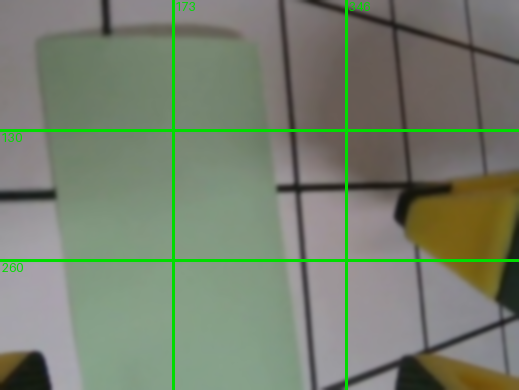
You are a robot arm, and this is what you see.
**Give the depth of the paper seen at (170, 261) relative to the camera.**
Approximately 21.7 cm.

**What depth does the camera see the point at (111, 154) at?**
Approximately 20.3 cm.

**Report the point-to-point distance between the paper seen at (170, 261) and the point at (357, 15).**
Approximately 19.1 cm.

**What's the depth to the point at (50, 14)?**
Approximately 19.1 cm.

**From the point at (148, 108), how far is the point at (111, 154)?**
Approximately 2.6 cm.

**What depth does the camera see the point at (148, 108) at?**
Approximately 21.6 cm.

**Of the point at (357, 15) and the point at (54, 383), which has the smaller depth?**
The point at (54, 383).

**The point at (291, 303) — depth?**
Approximately 26.1 cm.

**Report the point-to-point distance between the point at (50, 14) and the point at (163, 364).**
Approximately 13.9 cm.

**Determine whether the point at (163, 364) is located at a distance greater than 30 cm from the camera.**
No.

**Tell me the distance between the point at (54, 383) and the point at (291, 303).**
Approximately 11.7 cm.

